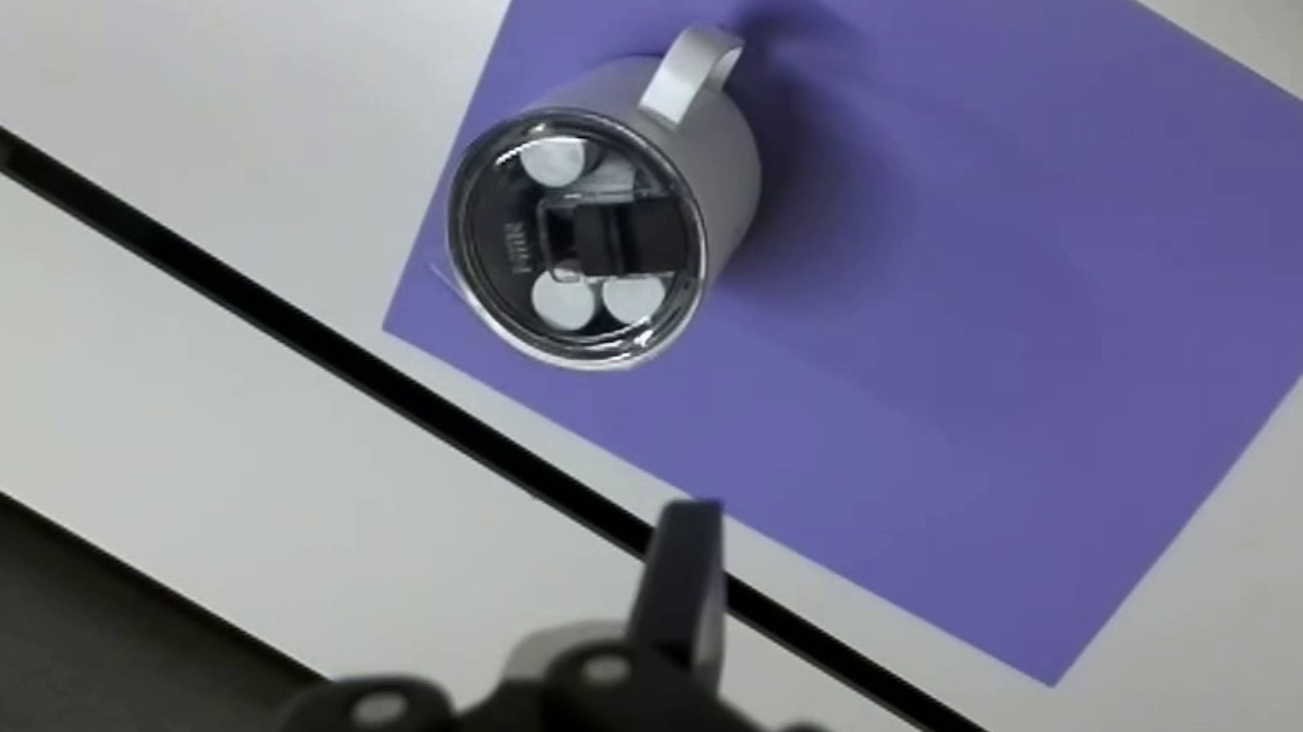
Q: How wide does the hand have to open to take the lid? Answer in centimetres. Return JSON.
A: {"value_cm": 8.1}
Q: Could you estimate how far the lid is from the camera? Answer in centimetres. Return JSON.
A: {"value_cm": 40.2}
